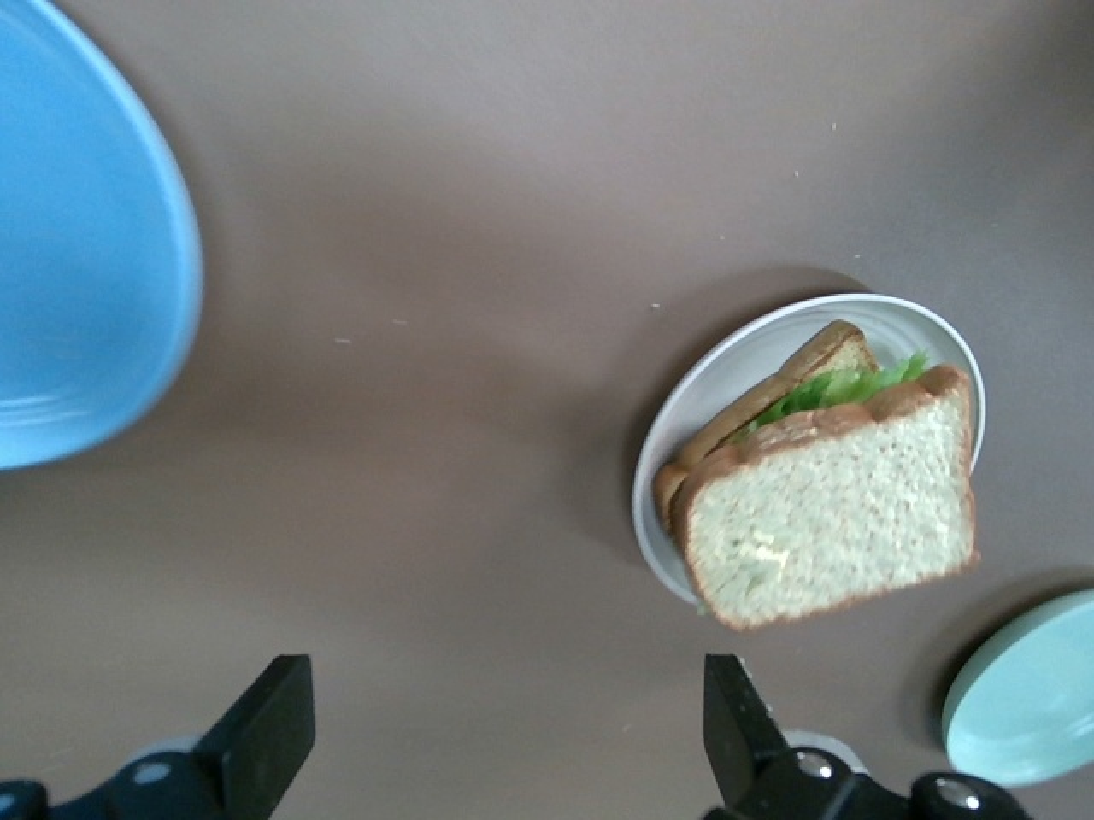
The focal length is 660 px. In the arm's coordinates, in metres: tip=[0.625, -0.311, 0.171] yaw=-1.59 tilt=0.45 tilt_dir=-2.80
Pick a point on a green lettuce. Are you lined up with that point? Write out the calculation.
Green lettuce: at (833, 388)
Going straight down, the gripper lands at: (466, 368)
Gap right in the image ≈ 0.180 m
Gap up in the image ≈ -0.017 m
Image right, in the arm's axes = (cos(yaw), sin(yaw)) = (cos(-1.59), sin(-1.59)) = (-0.019, -1.000)
Image up, in the arm's axes = (-sin(yaw), cos(yaw)) = (1.000, -0.019)
Move = gap right × image right + gap up × image up = 0.180 × (-0.019, -1.000) + (-0.017) × (1.000, -0.019) = (-0.020, -0.180) m
Goal = tip + move = (0.625, -0.311) + (-0.020, -0.180) = (0.605, -0.491) m
Length of the move = √((-0.020)² + (-0.180)²) = 0.181 m
Lined up (within 0.02 m)? 0.181 ≥ 0.02, so no
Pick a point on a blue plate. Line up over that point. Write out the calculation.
Blue plate: at (99, 246)
Going straight down, the gripper lands at: (466, 368)
Gap right in the image ≈ -0.138 m
Gap up in the image ≈ 0.070 m
Image right, in the arm's axes = (cos(yaw), sin(yaw)) = (cos(-1.59), sin(-1.59)) = (-0.019, -1.000)
Image up, in the arm's axes = (-sin(yaw), cos(yaw)) = (1.000, -0.019)
Move = gap right × image right + gap up × image up = -0.138 × (-0.019, -1.000) + 0.070 × (1.000, -0.019) = (0.073, 0.137) m
Goal = tip + move = (0.625, -0.311) + (0.073, 0.137) = (0.698, -0.174) m
Length of the move = √(0.073² + 0.137²) = 0.155 m
Lined up before moving (within 0.02 m)? 0.155 ≥ 0.02, so no
